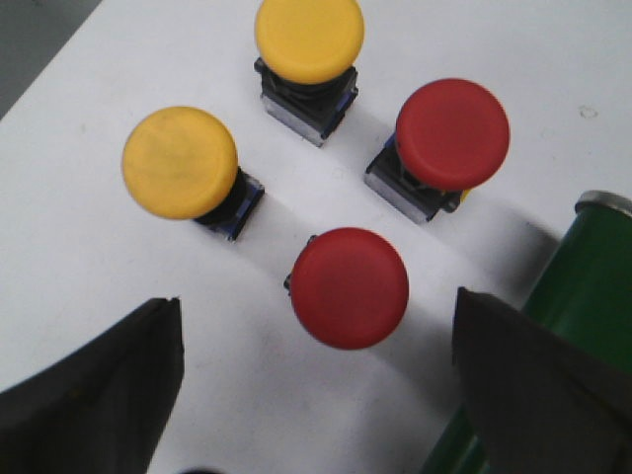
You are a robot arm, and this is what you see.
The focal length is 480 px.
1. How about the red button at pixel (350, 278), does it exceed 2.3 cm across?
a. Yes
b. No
a
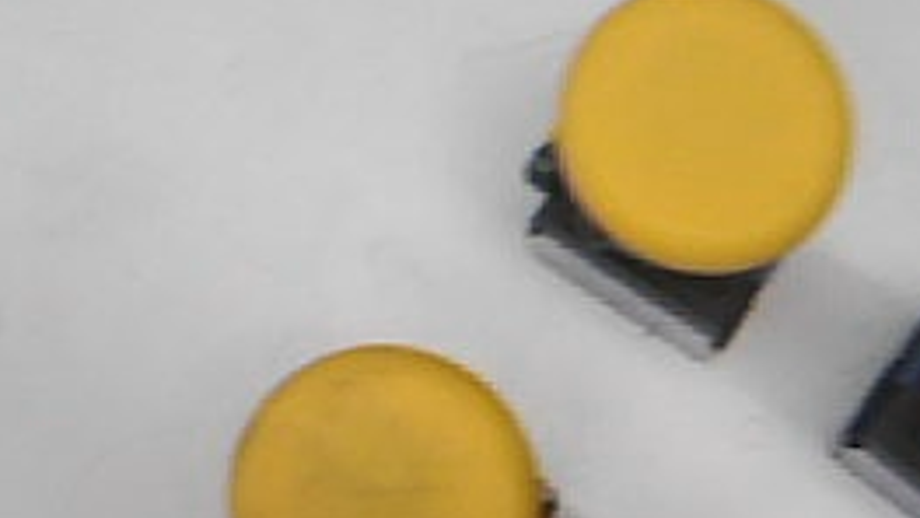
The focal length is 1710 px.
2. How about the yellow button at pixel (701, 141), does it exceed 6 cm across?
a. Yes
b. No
b
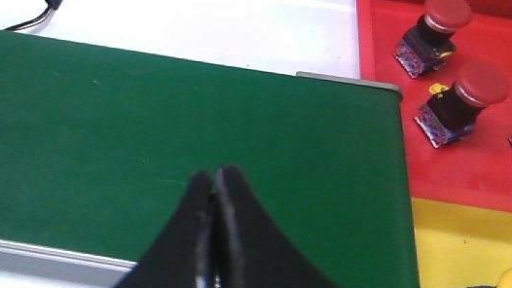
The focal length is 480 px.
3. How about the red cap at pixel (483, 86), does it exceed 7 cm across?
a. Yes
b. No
b
